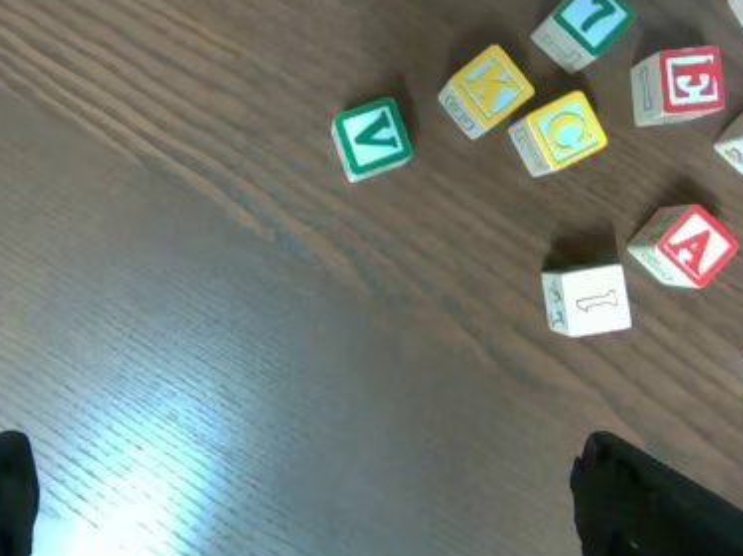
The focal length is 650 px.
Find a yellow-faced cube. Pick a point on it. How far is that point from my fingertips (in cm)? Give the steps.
Where the fingertips would meet: at (292, 471), depth ≈ 9.5 cm
Yellow-faced cube: at (485, 92), depth ≈ 30.3 cm
Ahead = object depth − fingertip depth = 30.3 − 9.5 = 20.8 cm
Right of the fingertips ≈ 8.9 cm
Down from the fingertips ≈ -10.5 cm
Straight-line distance = √(ahead² + right² + down²) = √(20.8² + 8.9² + (-10.5)²) = 24.9 cm
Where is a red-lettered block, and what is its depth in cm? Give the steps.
Position in the image: (684, 245)
Edges: (651, 217), (715, 274)
Size in pixels = √((715 − 651)² + (274 − 217)²) = 86 px
Physical size ≈ 3.9 cm
Distance from the camera = focal length × physical size ÷ size in pixels = 650 × 3.9 ÷ 86 = 29.5 cm
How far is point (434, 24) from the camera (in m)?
0.333
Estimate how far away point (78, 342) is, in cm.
33.5
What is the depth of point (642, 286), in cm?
32.9
